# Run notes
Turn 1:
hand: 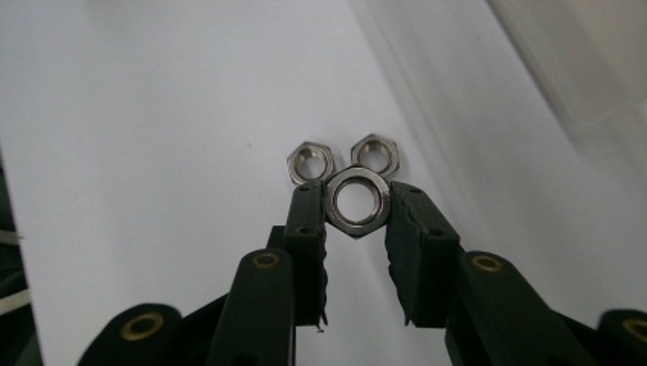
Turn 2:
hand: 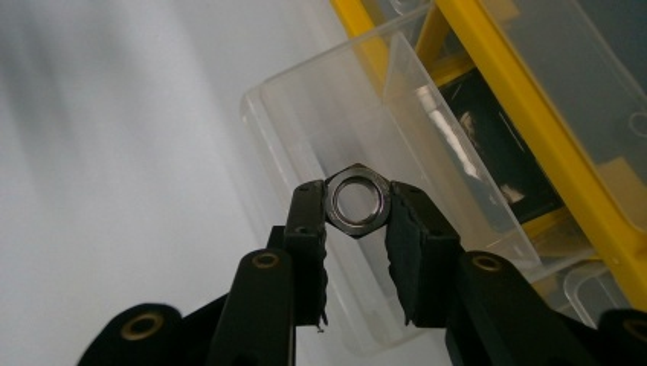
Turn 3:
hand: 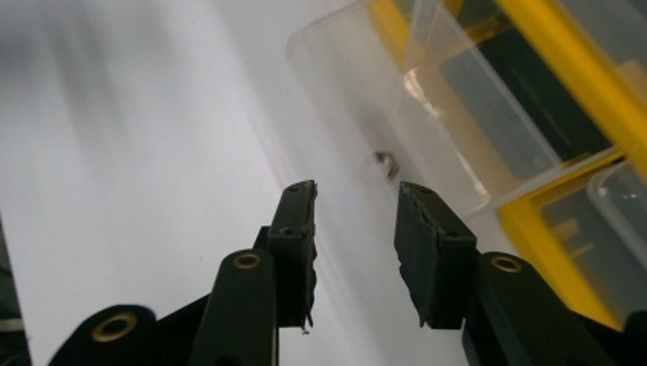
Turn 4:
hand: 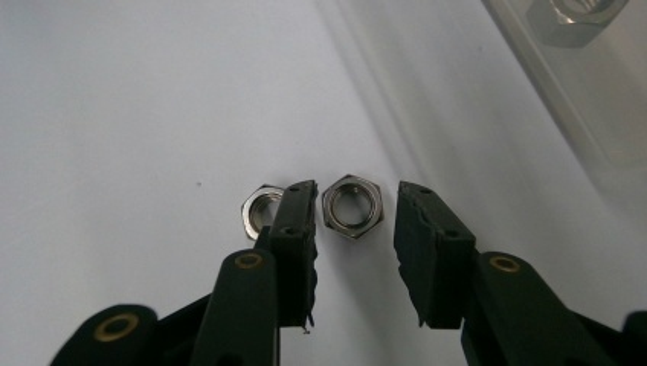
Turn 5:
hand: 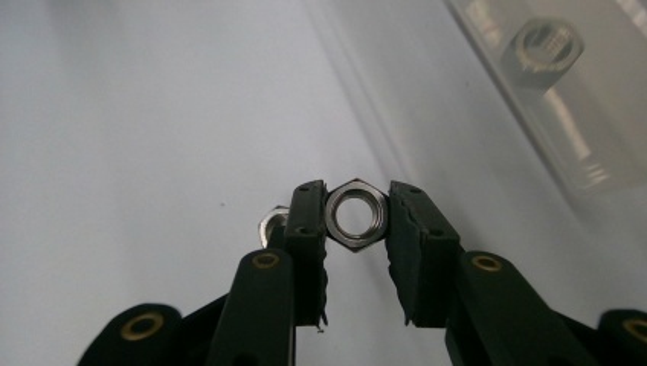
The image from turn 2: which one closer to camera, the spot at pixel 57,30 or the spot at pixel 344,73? the spot at pixel 344,73
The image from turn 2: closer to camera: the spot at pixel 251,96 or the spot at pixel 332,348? the spot at pixel 251,96
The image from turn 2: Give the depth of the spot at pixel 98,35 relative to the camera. 27.9 centimeters
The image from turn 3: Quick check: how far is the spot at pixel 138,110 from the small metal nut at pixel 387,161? 21.3 centimeters
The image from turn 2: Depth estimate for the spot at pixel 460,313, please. 7.1 centimeters
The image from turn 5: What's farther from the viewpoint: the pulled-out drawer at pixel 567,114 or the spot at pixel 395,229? the pulled-out drawer at pixel 567,114
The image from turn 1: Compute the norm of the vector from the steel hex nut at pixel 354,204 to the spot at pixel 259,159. 5.5 centimeters
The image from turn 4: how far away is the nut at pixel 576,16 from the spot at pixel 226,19 14.9 centimeters
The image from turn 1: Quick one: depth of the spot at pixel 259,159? 17.3 centimeters
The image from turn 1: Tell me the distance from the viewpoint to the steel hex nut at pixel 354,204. 15.4 centimeters
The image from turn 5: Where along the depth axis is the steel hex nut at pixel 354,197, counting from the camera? 11.4 centimeters
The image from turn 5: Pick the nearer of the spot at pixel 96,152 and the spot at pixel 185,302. the spot at pixel 185,302
